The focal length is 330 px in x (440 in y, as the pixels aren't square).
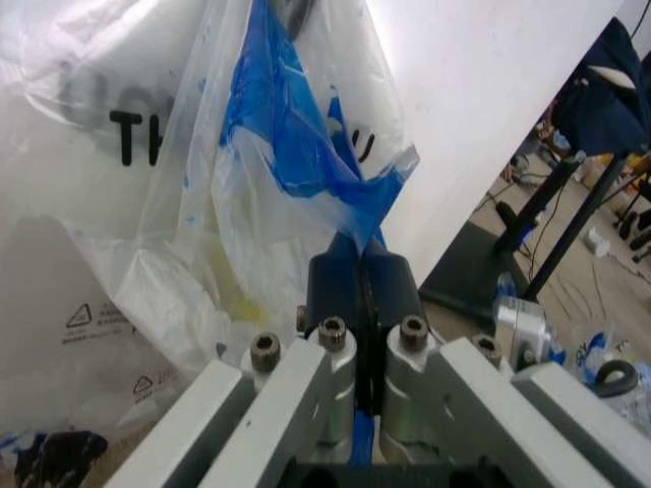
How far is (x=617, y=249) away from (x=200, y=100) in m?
3.82

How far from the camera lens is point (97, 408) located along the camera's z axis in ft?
1.00

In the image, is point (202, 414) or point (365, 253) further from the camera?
point (365, 253)

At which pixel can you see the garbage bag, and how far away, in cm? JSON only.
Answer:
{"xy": [294, 142], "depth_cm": 13.3}

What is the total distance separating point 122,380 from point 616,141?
1169 millimetres

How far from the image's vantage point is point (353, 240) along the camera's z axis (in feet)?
0.43

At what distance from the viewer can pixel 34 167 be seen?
0.21m

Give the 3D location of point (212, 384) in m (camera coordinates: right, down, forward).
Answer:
(-0.025, 0.023, 0.074)

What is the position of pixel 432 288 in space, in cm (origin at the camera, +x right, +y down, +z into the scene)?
(35.1, 10.1, 105.6)

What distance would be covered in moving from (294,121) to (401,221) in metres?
0.44

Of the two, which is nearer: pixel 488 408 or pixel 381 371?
pixel 488 408

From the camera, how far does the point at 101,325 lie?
0.28m

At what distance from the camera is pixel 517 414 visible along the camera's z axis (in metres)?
0.06

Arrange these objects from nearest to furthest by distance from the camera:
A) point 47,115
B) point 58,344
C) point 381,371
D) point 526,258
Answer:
point 381,371, point 47,115, point 58,344, point 526,258

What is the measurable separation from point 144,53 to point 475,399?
0.765 feet

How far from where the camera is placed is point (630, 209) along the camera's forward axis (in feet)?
11.48

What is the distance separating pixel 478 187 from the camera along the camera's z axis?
1.969 feet

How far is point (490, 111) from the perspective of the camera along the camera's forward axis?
1.589ft
